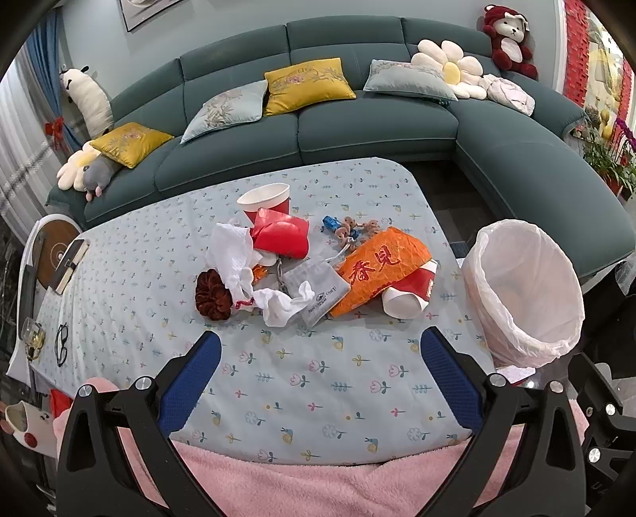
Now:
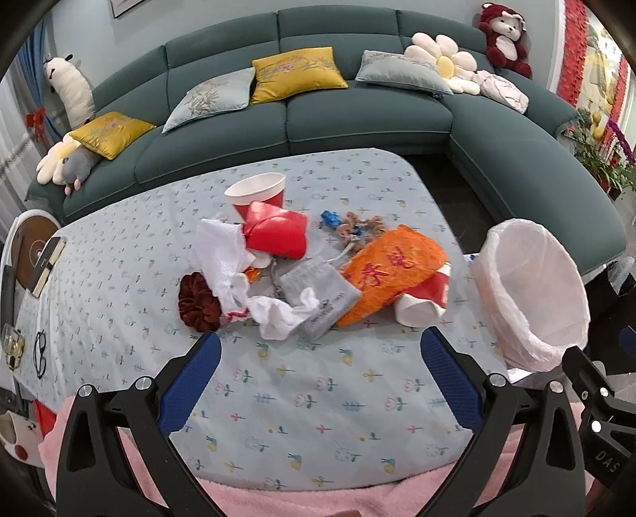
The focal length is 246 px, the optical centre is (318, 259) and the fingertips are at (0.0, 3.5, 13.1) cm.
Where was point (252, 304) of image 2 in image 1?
[256, 293]
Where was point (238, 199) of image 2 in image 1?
[248, 206]
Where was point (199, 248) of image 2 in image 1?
[214, 249]
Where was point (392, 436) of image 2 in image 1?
[376, 417]
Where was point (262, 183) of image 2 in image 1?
[270, 192]
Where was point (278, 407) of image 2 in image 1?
[276, 386]
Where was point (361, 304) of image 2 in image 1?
[350, 296]
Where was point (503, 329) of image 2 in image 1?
[489, 323]
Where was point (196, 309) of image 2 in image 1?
[211, 300]
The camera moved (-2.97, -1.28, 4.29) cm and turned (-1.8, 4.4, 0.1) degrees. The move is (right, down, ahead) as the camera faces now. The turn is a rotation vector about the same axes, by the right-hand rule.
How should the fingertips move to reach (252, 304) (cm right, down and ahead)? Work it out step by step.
In image 1: (256, 293)
Lens distortion: small
Without the rotation = (256, 293) rotated by (1.8, -4.4, -0.1) degrees = (236, 286)
Shift in y = 286 - 304 = -18 px
Pixels from centre = 286 - 259 = 27 px
Depth = (focal length * move down - pixels from centre * move ahead) / shift = (246 * (-1.28) - 27 * 4.29) / (-18) = (-314.88 - 115.83) / (-18) = -430.71 / (-18) = 23.9 cm
Right of the camera: about -6.7 cm
Down from the camera: about 4.6 cm
From the fingertips = (right, down, depth) - fingertips = (-6.7, 4.6, 23.9) - (0.0, 3.5, 13.1) = (-6.7, 1.1, 10.8) cm
Between the fingers? no
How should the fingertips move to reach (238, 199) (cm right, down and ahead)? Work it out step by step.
In image 1: (248, 206)
Lens distortion: too large to triangulate
Depth: about 31.6 cm
Right of the camera: about -11.0 cm
Down from the camera: about -8.1 cm
From the fingertips = (right, down, depth) - fingertips = (-11.0, -8.1, 31.6) - (0.0, 3.5, 13.1) = (-11.0, -11.6, 18.5) cm
Between the fingers? no
